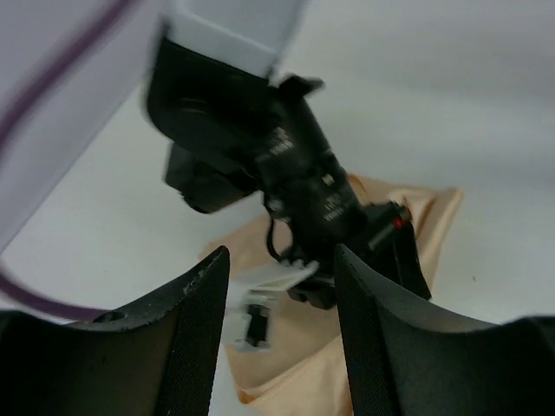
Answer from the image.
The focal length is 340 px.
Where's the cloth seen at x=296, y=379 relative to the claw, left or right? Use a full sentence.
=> Relative to the gripper, the cloth seen at x=296, y=379 is on the right.
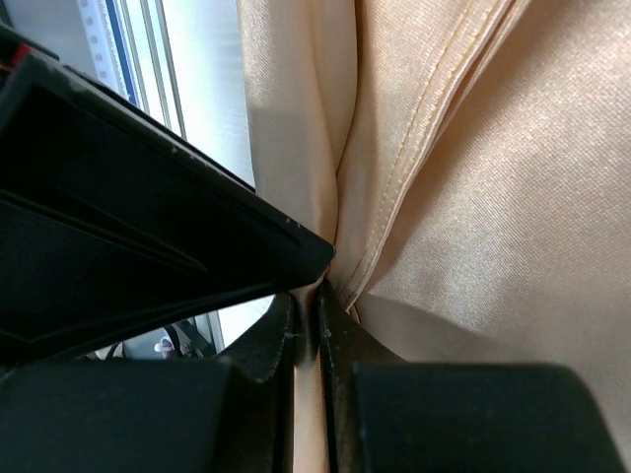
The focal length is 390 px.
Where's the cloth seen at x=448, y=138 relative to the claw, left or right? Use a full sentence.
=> Relative to the gripper, the cloth seen at x=448, y=138 is on the right.
